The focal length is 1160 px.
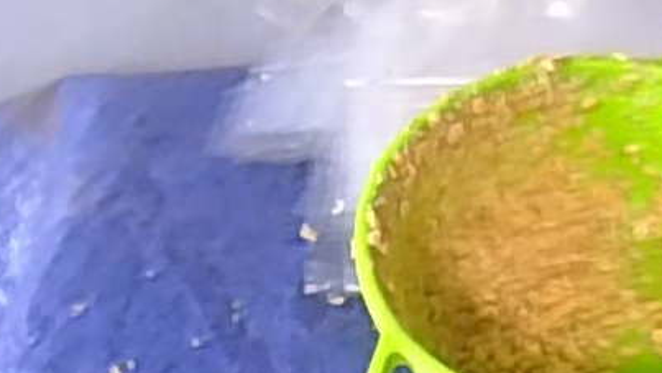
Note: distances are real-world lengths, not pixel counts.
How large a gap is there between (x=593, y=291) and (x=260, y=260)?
184 millimetres

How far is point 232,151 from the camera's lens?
0.71 m

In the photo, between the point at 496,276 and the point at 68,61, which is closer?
the point at 496,276

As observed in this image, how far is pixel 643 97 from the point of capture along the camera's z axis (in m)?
0.57

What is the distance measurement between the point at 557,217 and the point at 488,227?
40mm

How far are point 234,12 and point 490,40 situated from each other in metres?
0.18

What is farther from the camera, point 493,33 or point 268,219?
point 493,33

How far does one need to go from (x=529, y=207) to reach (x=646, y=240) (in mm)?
65

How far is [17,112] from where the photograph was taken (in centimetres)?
85.1

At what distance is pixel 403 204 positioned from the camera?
1.831ft

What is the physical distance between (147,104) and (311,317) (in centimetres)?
22.3

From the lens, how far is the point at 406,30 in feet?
2.49

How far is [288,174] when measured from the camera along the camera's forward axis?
69.8 cm

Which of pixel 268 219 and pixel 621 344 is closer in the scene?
pixel 621 344

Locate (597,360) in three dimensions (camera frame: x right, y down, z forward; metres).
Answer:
(0.130, 0.085, 0.557)

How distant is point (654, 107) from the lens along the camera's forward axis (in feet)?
1.88

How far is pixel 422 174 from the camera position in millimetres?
571

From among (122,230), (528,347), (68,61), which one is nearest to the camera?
(528,347)

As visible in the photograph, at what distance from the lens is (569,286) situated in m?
0.59

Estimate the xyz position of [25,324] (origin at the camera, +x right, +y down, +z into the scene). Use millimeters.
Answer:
(-159, 72, 615)

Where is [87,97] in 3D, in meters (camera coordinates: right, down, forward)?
(-0.163, -0.059, 0.791)

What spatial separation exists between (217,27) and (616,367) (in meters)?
0.40

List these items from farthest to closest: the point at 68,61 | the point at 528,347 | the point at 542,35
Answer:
the point at 68,61, the point at 542,35, the point at 528,347
